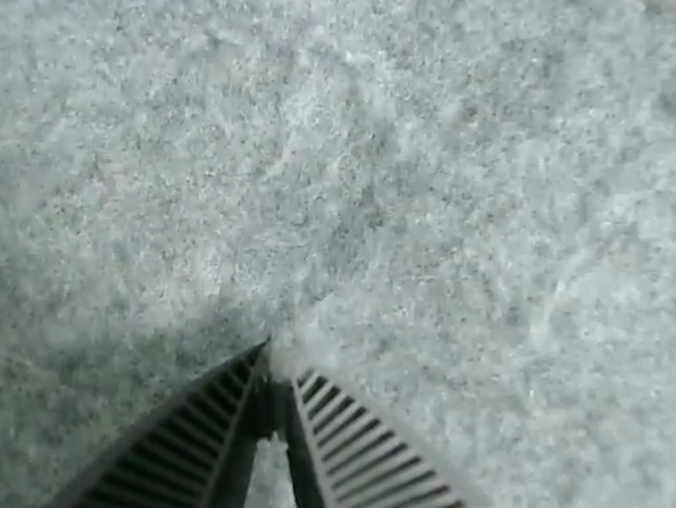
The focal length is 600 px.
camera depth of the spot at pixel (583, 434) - 13.0 centimeters
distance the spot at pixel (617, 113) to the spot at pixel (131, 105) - 11.3 centimeters
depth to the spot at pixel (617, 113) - 13.7 centimeters
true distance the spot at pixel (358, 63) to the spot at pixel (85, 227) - 7.7 centimeters
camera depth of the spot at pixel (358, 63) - 14.3 centimeters
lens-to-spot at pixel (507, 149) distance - 13.8 centimeters
